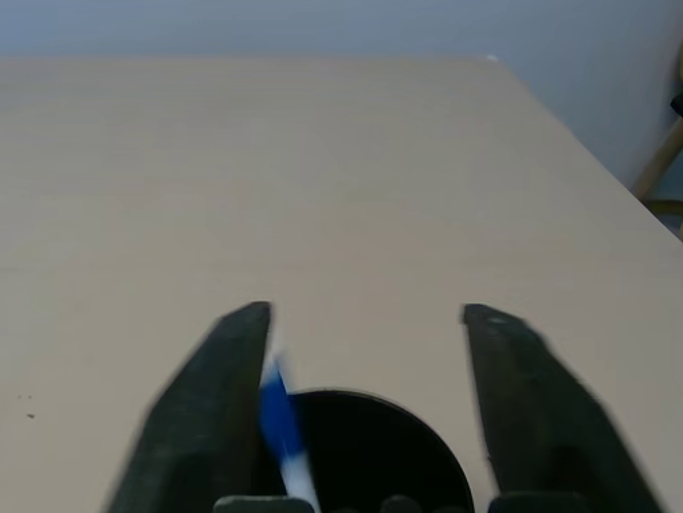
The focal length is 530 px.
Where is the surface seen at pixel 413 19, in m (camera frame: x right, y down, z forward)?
(0.170, -0.556, 1.264)

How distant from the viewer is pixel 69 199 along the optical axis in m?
0.510

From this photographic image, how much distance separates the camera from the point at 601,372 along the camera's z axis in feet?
1.166

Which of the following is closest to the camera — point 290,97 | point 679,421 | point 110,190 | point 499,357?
point 499,357

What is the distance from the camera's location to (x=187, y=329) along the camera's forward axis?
1.213ft

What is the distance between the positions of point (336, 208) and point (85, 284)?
235mm

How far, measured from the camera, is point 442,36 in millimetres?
1293

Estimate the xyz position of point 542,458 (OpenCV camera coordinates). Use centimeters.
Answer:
(3.2, 3.2, 8.4)

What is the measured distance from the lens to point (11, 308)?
0.380m

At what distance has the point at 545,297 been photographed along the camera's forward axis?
0.418 m

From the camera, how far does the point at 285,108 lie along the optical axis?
28.65 inches

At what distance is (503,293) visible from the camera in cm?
41.9

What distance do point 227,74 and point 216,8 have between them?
46.8 centimetres

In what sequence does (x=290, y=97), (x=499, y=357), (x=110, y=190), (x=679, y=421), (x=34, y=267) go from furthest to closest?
(x=290, y=97) → (x=110, y=190) → (x=34, y=267) → (x=679, y=421) → (x=499, y=357)

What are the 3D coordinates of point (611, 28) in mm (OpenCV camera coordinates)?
(650, -549, 1319)

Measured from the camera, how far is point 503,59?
4.399 ft

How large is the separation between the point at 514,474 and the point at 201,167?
532 mm

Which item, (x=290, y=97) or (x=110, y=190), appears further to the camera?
(x=290, y=97)

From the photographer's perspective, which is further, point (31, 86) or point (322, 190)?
point (31, 86)

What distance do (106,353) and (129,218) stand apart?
6.94 inches

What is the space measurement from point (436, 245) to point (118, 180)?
0.334 m

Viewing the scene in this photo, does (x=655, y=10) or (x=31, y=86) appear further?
(x=655, y=10)

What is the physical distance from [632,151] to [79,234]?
1525mm
